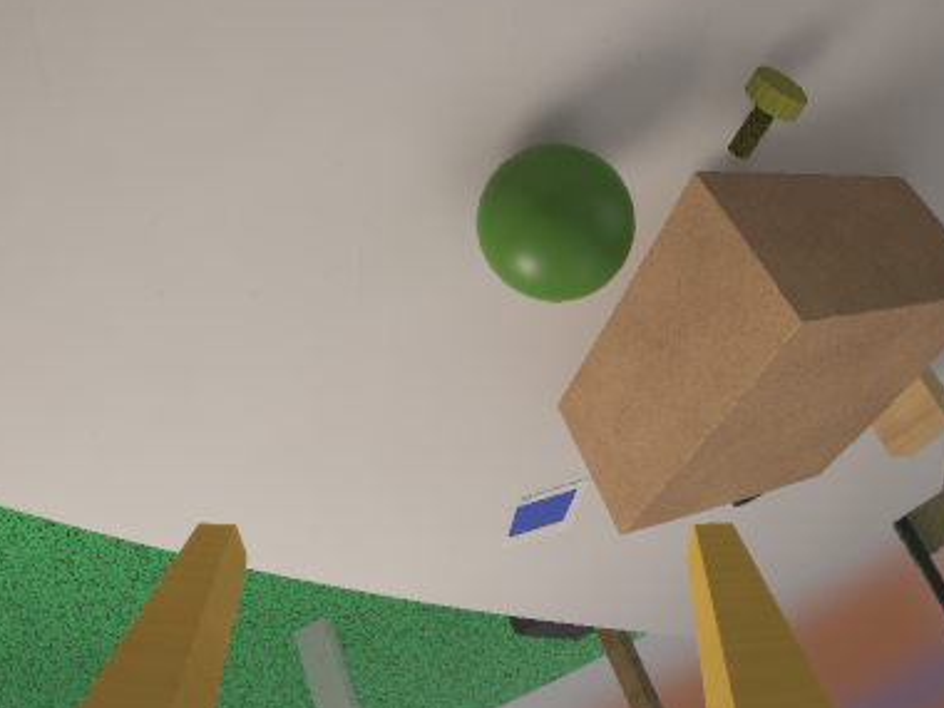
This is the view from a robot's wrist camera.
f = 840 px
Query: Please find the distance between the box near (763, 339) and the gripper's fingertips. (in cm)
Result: roughly 21.5 centimetres
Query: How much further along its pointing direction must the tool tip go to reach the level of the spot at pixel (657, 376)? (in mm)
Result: roughly 208 millimetres
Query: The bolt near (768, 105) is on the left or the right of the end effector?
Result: right
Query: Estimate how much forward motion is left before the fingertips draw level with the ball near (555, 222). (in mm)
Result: roughly 145 millimetres
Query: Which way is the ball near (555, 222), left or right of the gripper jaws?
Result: right
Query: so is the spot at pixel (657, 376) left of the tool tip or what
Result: no
